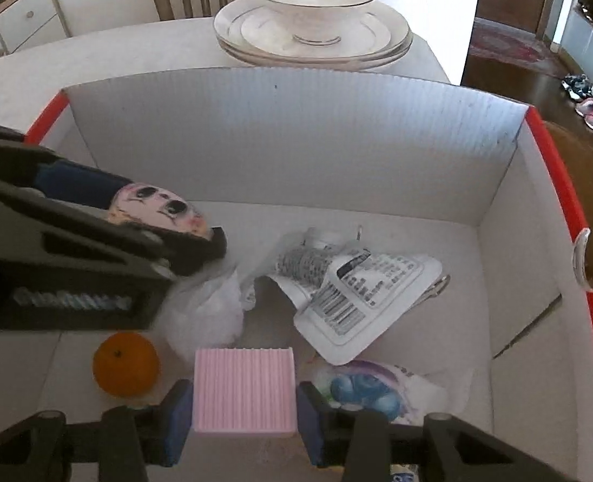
> For the log: distance between pixel (318, 344) and pixel (573, 323) (cm)?
11.3
> What's the distance between pixel (559, 96) and pixel (473, 134) (cm)?
231.3
> Depth to pixel (480, 146), please. Give it in cm.
21.9
